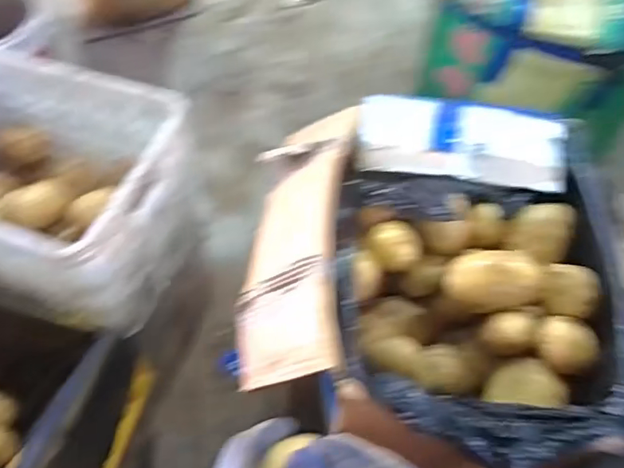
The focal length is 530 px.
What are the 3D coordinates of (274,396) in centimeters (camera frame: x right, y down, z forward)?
(-6.4, 27.3, 88.5)

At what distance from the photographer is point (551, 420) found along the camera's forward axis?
0.522 meters

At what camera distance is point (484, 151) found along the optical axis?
777 mm

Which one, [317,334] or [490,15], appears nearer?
[317,334]

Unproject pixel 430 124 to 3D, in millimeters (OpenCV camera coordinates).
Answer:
(174, -162, 796)

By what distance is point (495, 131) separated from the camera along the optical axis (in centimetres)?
78.3

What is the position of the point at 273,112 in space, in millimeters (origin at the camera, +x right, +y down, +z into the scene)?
(-98, -306, 1329)

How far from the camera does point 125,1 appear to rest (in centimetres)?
151.3

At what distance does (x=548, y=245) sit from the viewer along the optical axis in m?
0.730

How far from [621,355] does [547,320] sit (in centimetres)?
8.5

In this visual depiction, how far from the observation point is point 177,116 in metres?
0.893

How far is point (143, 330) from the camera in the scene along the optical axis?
950mm

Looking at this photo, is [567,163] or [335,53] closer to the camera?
[567,163]

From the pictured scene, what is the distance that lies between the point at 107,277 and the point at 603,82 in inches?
37.25

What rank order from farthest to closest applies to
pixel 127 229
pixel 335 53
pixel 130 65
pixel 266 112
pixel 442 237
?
pixel 335 53 > pixel 130 65 > pixel 266 112 > pixel 127 229 > pixel 442 237

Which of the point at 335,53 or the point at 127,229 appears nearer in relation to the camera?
the point at 127,229

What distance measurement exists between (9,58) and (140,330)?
59.0 cm

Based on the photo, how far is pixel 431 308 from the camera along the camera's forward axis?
767 mm

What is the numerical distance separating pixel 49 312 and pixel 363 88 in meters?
0.890

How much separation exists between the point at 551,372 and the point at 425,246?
216 millimetres

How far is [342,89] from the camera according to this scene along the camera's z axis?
1.353m

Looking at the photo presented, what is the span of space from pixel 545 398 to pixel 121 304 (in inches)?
25.29

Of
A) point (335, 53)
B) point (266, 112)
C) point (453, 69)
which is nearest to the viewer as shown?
point (453, 69)
